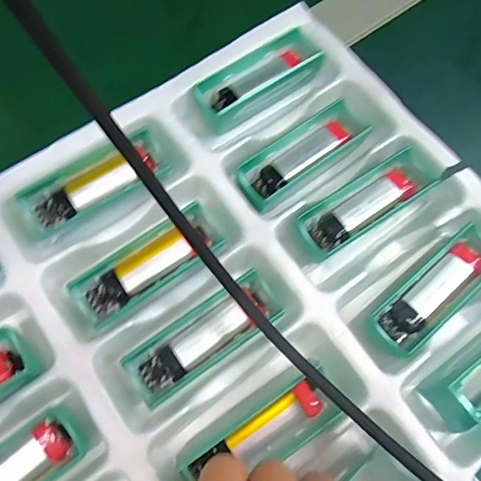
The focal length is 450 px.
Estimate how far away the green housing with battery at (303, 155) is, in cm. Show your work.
Edges: (244, 194), (352, 117)
Actual size: about 7.6 cm
Size in the image = sqrt((352 - 244)^2 + (194 - 117)^2) = 133 px
Depth = focal length * actual size / size in the image = 450 * 7.6 / 133 = 25.7 cm
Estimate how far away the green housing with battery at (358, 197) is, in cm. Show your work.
Edges: (305, 241), (421, 167)
Actual size: about 7.7 cm
Size in the image = sqrt((421 - 305)^2 + (241 - 167)^2) = 138 px
Depth = focal length * actual size / size in the image = 450 * 7.7 / 138 = 25.1 cm
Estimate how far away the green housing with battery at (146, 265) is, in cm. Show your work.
Edges: (81, 309), (209, 223)
Actual size: about 8.1 cm
Size in the image = sqrt((209 - 81)^2 + (309 - 223)^2) = 154 px
Depth = focal length * actual size / size in the image = 450 * 8.1 / 154 = 23.7 cm
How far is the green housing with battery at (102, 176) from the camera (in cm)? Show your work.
Edges: (26, 217), (159, 146)
Actual size: about 8.3 cm
Size in the image = sqrt((159 - 26)^2 + (217 - 146)^2) = 151 px
Depth = focal length * actual size / size in the image = 450 * 8.3 / 151 = 24.7 cm
